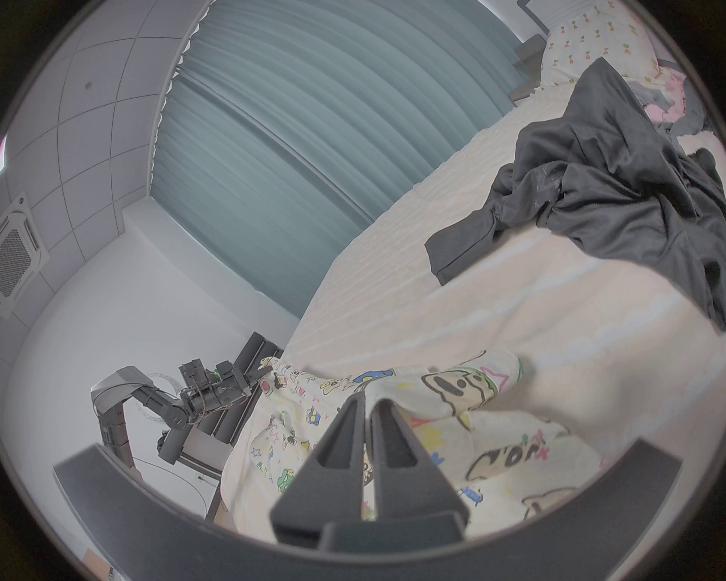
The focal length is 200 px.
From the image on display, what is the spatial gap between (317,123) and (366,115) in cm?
33.5

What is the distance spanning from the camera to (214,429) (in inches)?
51.59

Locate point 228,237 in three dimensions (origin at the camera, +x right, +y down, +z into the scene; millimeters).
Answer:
(-1478, -586, 1851)

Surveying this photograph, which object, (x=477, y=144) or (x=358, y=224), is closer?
(x=477, y=144)

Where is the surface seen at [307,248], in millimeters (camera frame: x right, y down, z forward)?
(-529, -406, 1800)

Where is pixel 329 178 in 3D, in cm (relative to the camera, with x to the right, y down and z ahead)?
(-24.2, -82.9, 130.8)

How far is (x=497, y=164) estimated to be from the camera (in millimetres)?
382

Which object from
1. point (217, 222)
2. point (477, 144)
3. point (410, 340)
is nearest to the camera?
point (410, 340)

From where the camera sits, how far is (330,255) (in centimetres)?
180.1

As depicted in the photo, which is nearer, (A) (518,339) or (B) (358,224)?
(A) (518,339)

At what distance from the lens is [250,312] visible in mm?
2124

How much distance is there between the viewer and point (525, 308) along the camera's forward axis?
0.522ft

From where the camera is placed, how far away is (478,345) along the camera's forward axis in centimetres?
18.2

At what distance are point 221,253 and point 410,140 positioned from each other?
2.308 m

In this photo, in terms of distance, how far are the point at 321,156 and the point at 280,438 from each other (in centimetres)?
153.6

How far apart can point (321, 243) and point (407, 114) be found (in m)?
1.219

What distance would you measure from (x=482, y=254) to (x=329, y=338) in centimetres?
42.2

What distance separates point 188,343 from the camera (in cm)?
159.3

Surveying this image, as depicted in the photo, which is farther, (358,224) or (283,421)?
(358,224)

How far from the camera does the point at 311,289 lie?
2.194 meters

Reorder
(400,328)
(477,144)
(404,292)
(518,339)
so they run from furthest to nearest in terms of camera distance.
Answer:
(477,144) > (404,292) > (400,328) > (518,339)

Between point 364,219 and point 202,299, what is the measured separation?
1.959 metres

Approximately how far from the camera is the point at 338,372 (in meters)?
0.371
